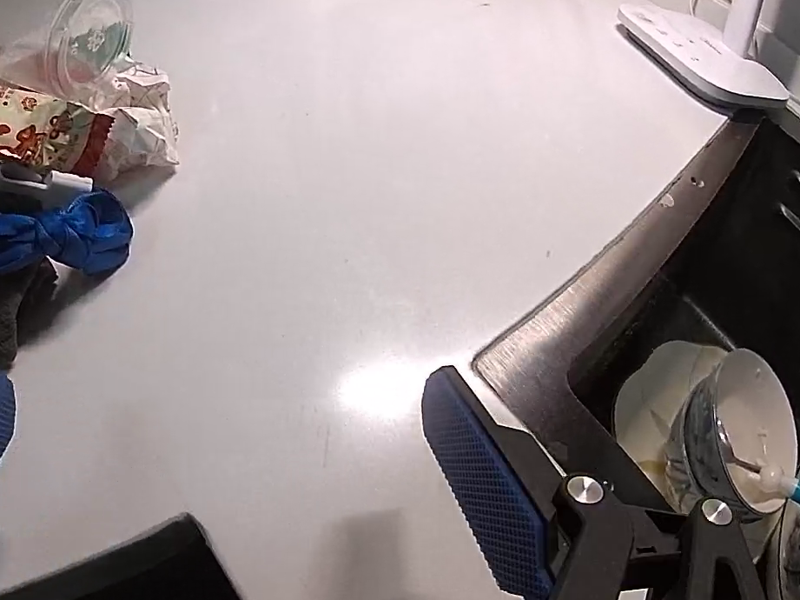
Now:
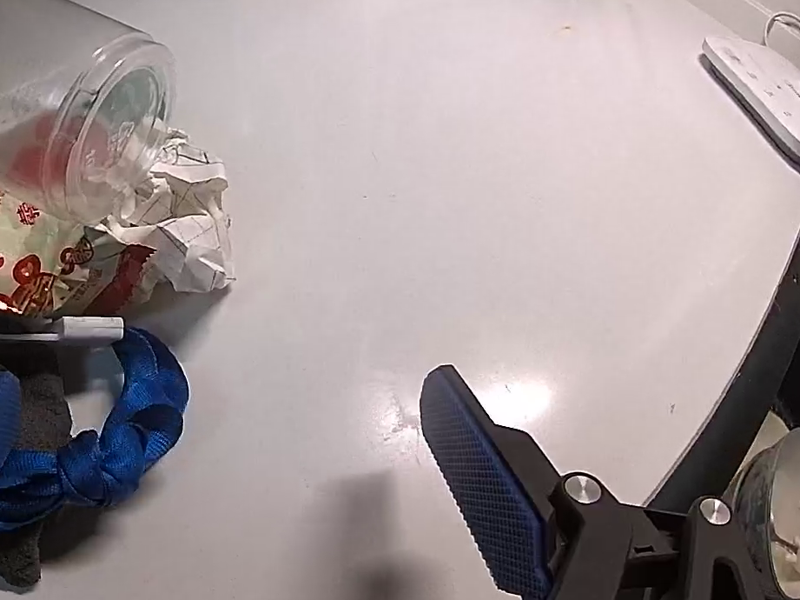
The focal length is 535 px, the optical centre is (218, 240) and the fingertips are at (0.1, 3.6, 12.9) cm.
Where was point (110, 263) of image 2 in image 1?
[84, 130]
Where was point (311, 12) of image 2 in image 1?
[261, 0]
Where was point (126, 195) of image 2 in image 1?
[98, 93]
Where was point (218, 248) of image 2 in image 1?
[162, 127]
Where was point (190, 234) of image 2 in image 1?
[142, 117]
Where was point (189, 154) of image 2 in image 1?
[144, 70]
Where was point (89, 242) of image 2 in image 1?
[70, 113]
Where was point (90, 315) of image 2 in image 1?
[70, 173]
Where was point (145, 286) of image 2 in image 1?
[111, 163]
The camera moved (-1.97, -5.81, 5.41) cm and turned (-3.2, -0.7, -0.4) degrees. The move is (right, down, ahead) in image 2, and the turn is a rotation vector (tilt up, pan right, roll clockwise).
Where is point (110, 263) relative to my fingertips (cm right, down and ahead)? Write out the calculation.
In image 1: (84, 130)
Lens distortion: small
Corrected for the turn = (84, 130) rotated by (3.2, 0.7, 0.4) degrees = (90, 98)
Parallax in y = 98 - 263 = -165 px
Pixels from centre = 98 - 240 = -142 px
Depth = (focal length × move down - pixels from centre × move ahead) / parallax = (535 × (-5.81) - (-142) × 5.41) / (-165) = (-3108.35 - (-768.22)) / (-165) = -2340.13 / (-165) = 14.2 cm
Right of the camera = (x - centre x) × depth / focal length = (110 - 218) × 14.2 / 535 = -2.9 cm
Down from the camera = (y - centre y) × depth / focal length = (263 - 240) × 14.2 / 535 = 0.6 cm
Offset = (right, down, depth) - fingertips = (-2.9, 0.6, 14.2) - (0.1, 3.6, 12.9) = (-3.0, -3.0, 1.3) cm
Between the fingers? no
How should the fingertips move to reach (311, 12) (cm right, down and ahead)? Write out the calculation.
In image 1: (261, 0)
Lens distortion: too large to triangulate
Depth ≈ 30.1 cm
Right of the camera ≈ 5.6 cm
Down from the camera ≈ -13.9 cm
Offset = (right, down, depth) - fingertips = (5.6, -13.9, 30.1) - (0.1, 3.6, 12.9) = (5.5, -17.5, 17.2) cm
Between the fingers? no
